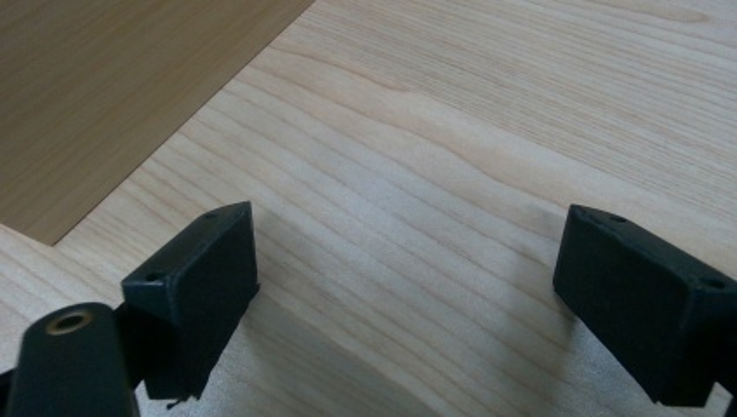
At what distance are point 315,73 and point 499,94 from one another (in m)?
0.068

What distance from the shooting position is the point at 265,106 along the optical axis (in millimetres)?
135

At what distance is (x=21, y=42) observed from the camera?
8.6 centimetres

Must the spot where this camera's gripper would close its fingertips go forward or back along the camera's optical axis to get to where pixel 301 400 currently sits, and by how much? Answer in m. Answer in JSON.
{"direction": "back", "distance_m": 0.022}

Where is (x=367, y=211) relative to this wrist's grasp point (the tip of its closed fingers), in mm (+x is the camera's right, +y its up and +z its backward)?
(-9, 6, -2)

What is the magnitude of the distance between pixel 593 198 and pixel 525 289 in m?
0.037

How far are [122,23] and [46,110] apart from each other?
0.030 metres

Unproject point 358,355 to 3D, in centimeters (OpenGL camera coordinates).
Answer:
(-0.2, -3.7, -9.5)

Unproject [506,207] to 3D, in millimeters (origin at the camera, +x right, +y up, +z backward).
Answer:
(42, 0, -113)

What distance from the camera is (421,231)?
4.33 inches

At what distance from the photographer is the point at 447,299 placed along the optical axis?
3.96 inches

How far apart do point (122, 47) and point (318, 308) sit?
9.1cm

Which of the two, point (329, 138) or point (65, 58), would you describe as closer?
point (65, 58)

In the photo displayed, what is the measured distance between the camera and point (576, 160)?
4.73 inches

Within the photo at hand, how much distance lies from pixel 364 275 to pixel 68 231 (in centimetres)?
9.1

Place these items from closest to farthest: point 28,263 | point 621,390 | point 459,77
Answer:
point 621,390
point 28,263
point 459,77

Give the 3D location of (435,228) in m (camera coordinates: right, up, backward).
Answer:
(0.020, -0.006, -0.110)

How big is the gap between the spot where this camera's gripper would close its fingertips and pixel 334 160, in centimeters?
3.1

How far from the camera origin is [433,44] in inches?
5.83

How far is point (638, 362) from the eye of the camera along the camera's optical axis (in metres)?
0.066

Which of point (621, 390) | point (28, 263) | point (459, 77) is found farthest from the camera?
point (459, 77)

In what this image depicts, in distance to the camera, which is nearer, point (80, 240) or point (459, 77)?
point (80, 240)

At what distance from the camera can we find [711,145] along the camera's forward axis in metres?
0.121

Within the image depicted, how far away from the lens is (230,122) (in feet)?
0.434

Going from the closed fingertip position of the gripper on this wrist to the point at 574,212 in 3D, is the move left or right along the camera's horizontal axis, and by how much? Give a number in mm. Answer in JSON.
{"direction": "right", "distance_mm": 36}

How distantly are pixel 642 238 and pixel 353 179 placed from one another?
76mm
